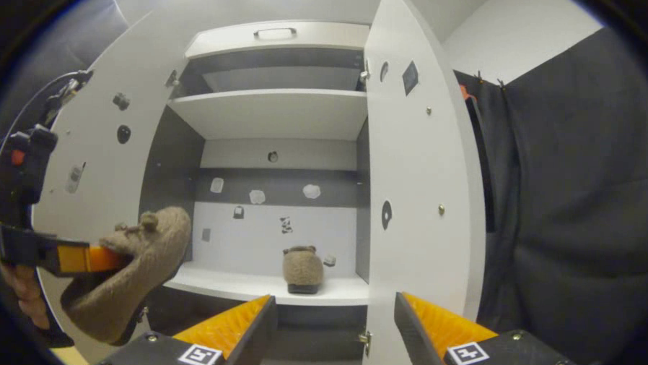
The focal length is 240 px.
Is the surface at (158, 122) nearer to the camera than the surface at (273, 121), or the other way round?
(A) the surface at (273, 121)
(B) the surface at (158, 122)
B
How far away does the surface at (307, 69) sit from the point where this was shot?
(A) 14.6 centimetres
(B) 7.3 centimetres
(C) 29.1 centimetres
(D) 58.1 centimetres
D
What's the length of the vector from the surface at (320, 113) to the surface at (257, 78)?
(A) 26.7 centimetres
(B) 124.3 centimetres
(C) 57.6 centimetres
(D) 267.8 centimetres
A
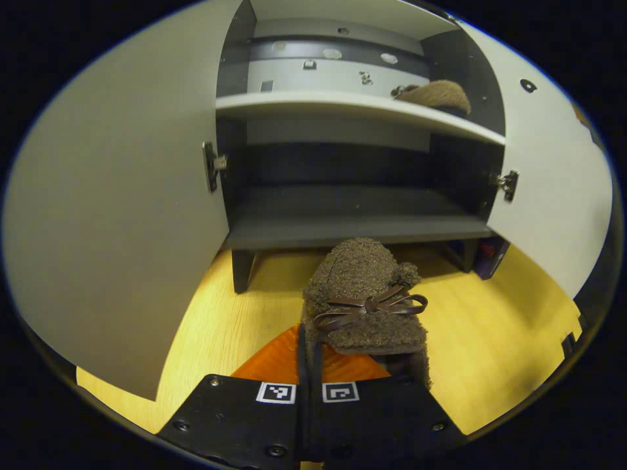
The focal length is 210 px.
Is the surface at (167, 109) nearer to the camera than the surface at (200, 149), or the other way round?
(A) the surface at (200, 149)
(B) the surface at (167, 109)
B
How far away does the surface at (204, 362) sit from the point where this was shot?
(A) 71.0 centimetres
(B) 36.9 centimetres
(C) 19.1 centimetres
C
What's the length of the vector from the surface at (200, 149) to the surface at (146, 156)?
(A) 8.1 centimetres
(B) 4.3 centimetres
A
